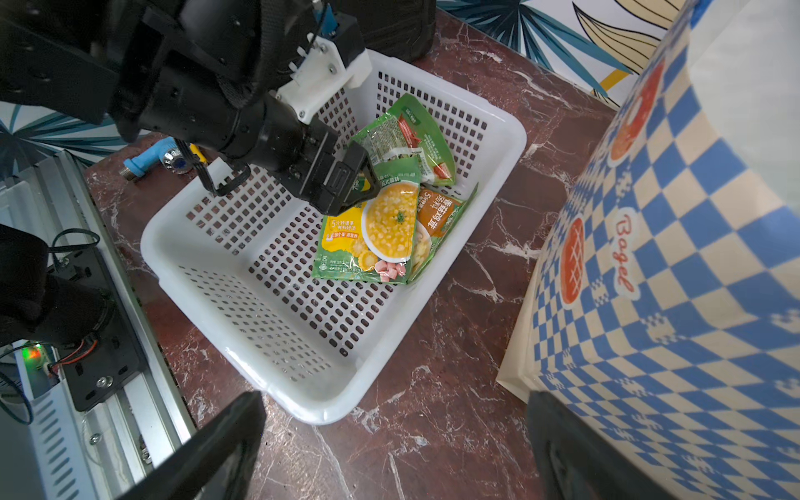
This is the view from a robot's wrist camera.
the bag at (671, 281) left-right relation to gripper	right
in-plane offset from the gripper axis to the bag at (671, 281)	right by 0.100 m, then up by 0.032 m
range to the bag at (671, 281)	0.102 m
